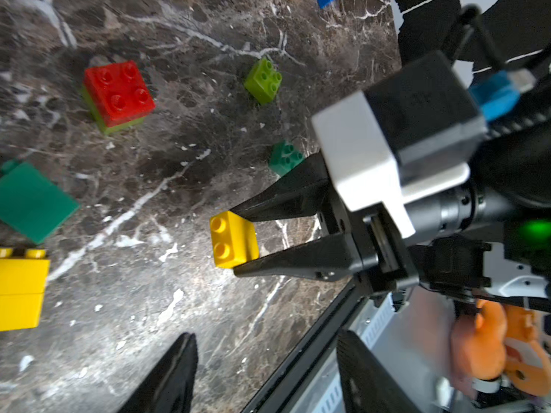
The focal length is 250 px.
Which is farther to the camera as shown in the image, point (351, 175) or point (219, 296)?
point (219, 296)

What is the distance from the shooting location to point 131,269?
197mm

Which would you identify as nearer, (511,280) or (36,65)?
(36,65)

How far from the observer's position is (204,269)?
0.240 meters

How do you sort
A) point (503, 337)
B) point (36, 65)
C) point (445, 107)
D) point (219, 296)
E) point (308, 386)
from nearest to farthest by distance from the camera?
point (445, 107), point (36, 65), point (219, 296), point (308, 386), point (503, 337)

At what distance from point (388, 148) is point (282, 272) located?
0.333 ft

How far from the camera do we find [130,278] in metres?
0.196

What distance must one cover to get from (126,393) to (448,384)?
0.841 m

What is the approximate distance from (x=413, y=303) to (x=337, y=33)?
0.538 m

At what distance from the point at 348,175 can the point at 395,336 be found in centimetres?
54.3

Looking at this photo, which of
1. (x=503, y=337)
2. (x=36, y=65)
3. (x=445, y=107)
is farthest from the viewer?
(x=503, y=337)

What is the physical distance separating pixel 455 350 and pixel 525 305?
51.7 centimetres

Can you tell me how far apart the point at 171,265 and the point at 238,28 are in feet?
0.811

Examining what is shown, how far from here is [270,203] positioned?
17.2cm

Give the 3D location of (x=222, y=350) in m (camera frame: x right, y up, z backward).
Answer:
(-0.054, -0.136, -0.252)

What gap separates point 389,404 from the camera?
2.49 inches

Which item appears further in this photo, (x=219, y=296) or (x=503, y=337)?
(x=503, y=337)

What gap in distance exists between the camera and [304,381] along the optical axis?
1.080 ft

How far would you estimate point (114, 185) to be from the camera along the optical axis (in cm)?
18.9

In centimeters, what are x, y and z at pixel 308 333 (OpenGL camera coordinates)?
(4.3, -15.9, -34.1)

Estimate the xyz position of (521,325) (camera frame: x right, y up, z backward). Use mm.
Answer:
(675, -306, -729)

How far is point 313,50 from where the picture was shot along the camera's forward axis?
1.189ft

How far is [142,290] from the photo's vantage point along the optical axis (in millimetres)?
202
